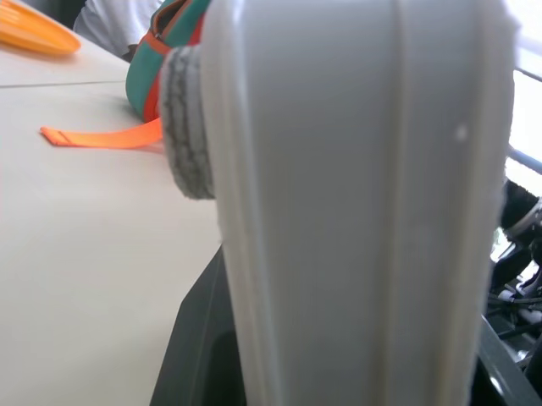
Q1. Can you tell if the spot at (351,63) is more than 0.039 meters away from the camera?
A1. Yep.

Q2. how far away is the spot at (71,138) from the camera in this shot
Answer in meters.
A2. Around 0.287 meters.

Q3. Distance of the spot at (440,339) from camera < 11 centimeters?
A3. Yep.

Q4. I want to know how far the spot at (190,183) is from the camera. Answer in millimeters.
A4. Around 60 millimeters.

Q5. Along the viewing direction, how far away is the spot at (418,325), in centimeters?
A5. Around 6.2 centimeters.

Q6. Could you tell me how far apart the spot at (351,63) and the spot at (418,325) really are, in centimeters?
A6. Around 4.9 centimeters.

